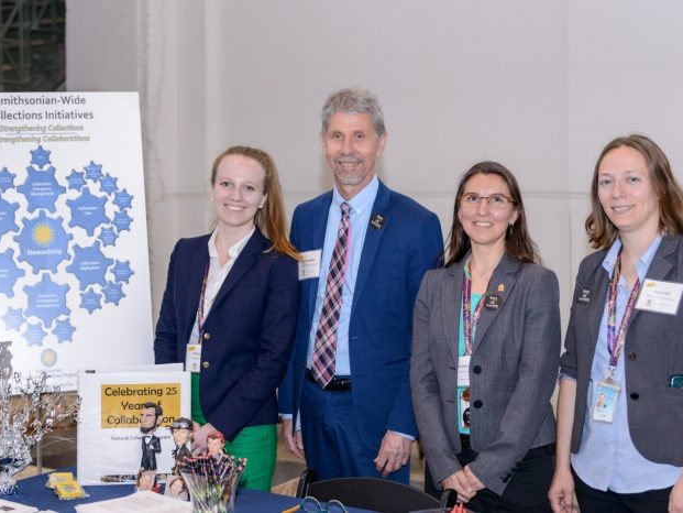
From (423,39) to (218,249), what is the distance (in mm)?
3076

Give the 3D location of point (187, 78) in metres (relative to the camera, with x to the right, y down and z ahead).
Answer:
(-1.10, -1.26, 6.34)

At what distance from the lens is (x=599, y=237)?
2566 millimetres

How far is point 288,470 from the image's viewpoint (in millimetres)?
5482

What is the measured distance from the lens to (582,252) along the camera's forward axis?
5125mm

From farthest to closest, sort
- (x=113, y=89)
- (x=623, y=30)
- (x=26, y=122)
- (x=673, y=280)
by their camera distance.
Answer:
(x=113, y=89) → (x=623, y=30) → (x=26, y=122) → (x=673, y=280)

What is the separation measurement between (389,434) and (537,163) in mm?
2835

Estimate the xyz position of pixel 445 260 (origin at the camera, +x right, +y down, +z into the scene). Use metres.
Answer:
(0.35, 0.01, 2.96)

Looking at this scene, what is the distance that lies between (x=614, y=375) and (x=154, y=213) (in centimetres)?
457

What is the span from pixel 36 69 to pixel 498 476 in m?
11.7

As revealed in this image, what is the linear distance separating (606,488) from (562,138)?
3139mm

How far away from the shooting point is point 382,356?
285cm

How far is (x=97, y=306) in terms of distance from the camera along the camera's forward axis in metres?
3.86

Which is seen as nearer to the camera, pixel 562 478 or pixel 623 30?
pixel 562 478

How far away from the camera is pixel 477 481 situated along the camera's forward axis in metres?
2.48

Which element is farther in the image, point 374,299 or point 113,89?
point 113,89

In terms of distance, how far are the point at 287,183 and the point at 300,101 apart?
1.85 ft

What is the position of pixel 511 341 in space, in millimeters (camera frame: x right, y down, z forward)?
(491, 246, 2562)

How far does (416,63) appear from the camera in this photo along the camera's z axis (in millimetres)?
5607

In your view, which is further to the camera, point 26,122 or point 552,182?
point 552,182

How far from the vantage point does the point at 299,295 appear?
116 inches

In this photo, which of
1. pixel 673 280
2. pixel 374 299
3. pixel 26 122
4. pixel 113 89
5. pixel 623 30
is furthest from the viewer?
pixel 113 89

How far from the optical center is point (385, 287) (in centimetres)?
287
